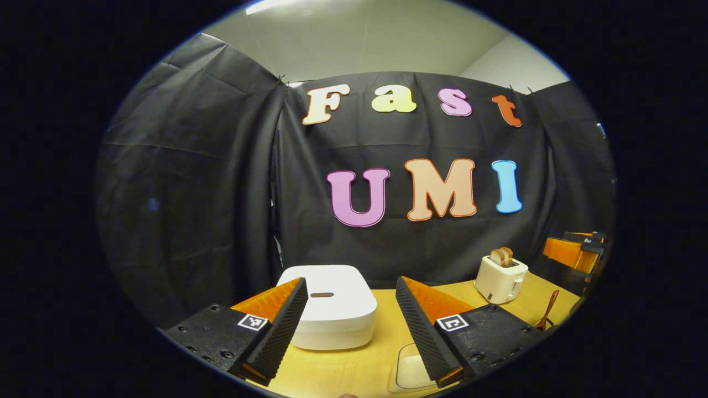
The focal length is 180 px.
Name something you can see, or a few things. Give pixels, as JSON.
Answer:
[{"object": "wooden table", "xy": [381, 342]}, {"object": "toaster", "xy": [500, 279]}, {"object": "rice cooker", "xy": [332, 307]}]

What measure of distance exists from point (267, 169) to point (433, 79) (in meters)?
1.054

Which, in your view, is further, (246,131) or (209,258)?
(246,131)

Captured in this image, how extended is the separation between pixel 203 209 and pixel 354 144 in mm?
709

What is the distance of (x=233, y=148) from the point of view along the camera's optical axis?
0.571 meters

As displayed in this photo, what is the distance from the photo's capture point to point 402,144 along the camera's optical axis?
0.731 meters

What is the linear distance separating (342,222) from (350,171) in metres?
0.271

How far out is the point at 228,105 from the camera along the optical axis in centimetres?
49.4

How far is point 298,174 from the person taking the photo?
0.851m

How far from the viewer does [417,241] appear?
2.366 ft

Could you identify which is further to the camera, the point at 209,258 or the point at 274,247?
the point at 274,247

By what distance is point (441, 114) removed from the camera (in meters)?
0.668

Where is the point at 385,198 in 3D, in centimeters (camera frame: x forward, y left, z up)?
(75.5, -14.2, 2.0)

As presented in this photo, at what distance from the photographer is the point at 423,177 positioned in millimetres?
695

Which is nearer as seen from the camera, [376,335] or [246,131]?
[376,335]

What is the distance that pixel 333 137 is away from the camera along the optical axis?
32.74 inches

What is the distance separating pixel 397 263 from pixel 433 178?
46.0cm

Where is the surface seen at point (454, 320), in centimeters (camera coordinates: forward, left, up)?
(6.1, -5.3, -7.0)
